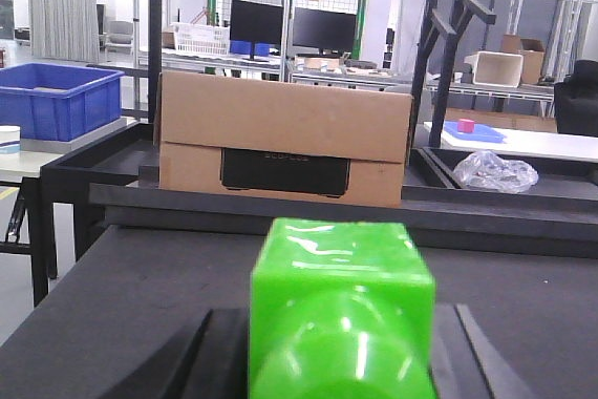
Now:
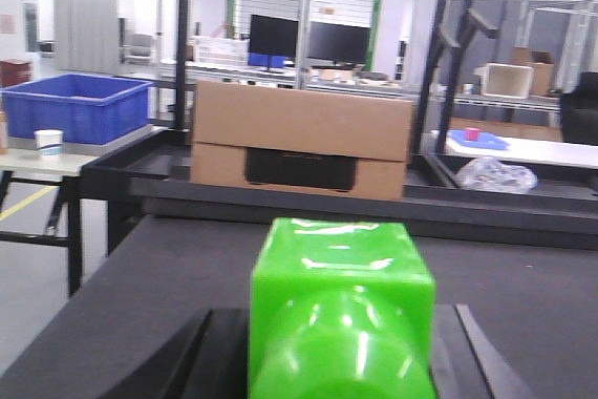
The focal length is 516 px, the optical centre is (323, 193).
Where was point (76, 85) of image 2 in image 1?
[39, 76]
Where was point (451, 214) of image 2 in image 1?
[455, 221]
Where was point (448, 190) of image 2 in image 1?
[448, 191]
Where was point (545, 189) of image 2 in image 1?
[546, 185]
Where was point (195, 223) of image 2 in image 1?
[166, 234]
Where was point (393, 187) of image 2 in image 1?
[391, 191]
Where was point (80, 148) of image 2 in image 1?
[42, 145]
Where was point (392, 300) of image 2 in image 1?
moved
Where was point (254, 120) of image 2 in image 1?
[232, 116]
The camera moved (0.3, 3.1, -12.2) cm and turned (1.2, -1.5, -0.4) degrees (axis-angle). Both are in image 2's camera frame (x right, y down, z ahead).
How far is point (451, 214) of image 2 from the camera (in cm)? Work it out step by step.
In image 1: (455, 221)
Lens distortion: small
With the camera's turn undone = (455, 221) rotated by (-1.2, 1.5, 0.4) degrees = (469, 233)
Parallax in y = 233 - 214 = 19 px
Pixels from centre = 233 - 193 = 40 px
Depth = (focal length · move down - pixels from centre · move ahead) / parallax = (516 · 3.1 - 40 · (-12.2)) / 19 = (1599.6 - (-488)) / 19 = 2087.6 / 19 = 109.9 cm
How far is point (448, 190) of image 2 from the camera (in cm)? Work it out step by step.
In image 1: (448, 191)
Lens distortion: small
With the camera's turn undone = (448, 191) rotated by (-1.2, 1.5, 0.4) degrees = (462, 203)
Parallax in x = 462 - 448 = 14 px
Pixels from centre = 462 - 323 = 139 px
Depth = (focal length · move right - pixels from centre · move ahead) / parallax = (516 · 0.3 - 139 · (-12.2)) / 14 = (154.8 - (-1695.8)) / 14 = 1850.6 / 14 = 132.2 cm
